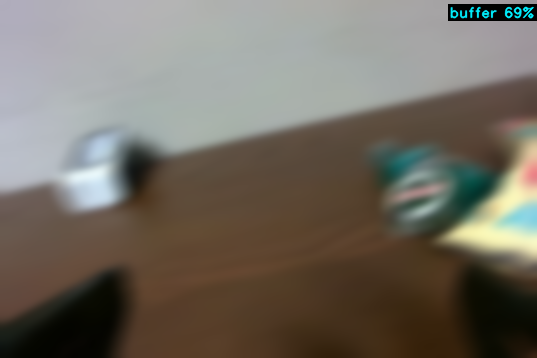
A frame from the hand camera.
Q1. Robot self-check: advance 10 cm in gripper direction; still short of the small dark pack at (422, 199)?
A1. Yes.

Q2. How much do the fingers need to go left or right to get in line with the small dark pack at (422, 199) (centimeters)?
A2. Right 12.9 cm.

